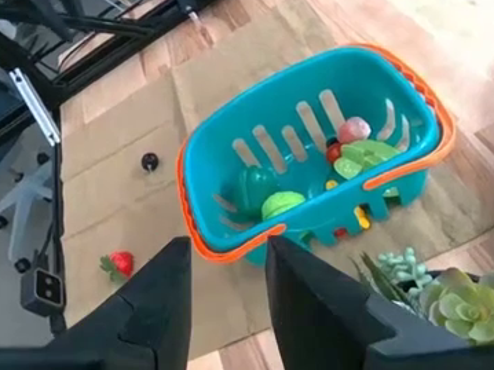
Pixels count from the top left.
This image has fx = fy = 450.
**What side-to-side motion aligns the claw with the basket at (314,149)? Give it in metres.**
right: 0.125 metres

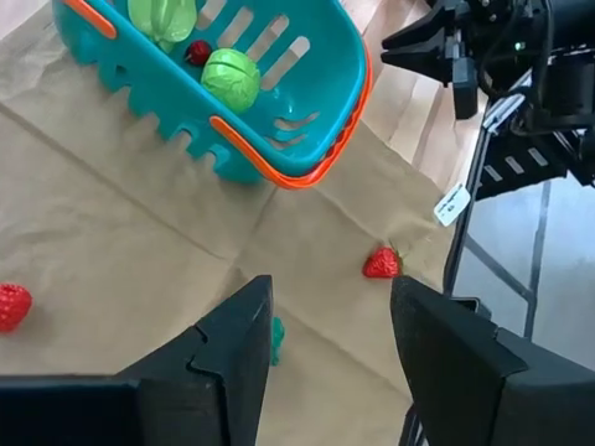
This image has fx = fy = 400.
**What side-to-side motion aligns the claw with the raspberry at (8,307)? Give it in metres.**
left: 0.179 metres

